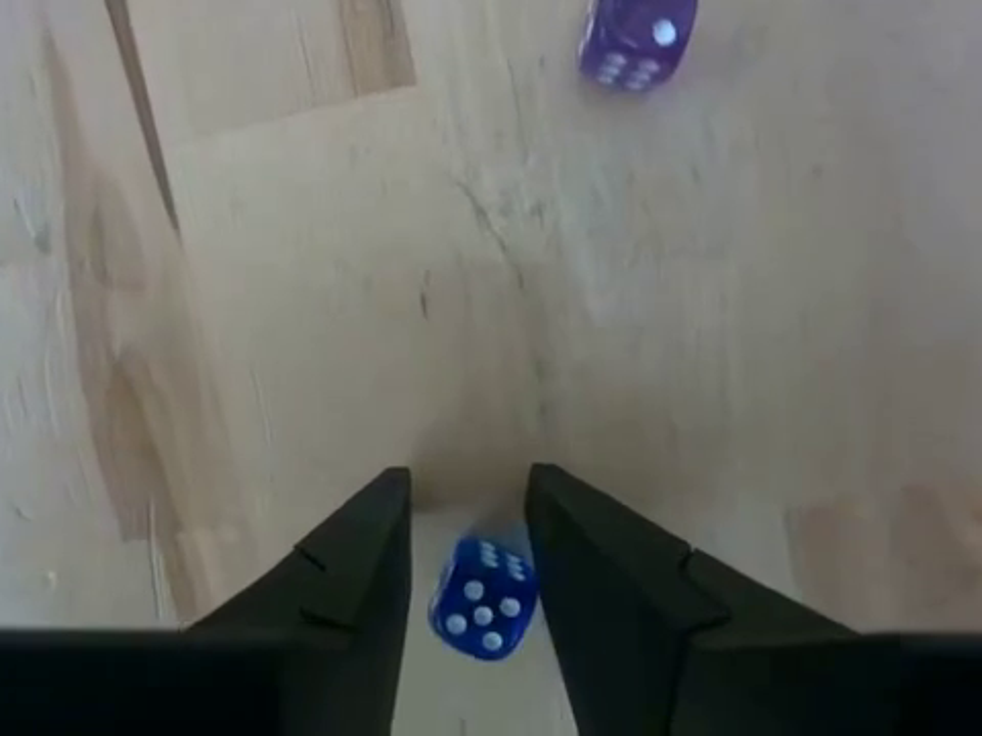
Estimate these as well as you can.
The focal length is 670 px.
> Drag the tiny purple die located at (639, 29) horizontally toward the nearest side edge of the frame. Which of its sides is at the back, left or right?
left
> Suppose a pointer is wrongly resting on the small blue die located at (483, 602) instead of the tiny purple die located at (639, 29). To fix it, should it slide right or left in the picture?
right
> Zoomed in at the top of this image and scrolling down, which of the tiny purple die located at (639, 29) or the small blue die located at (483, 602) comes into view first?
the tiny purple die
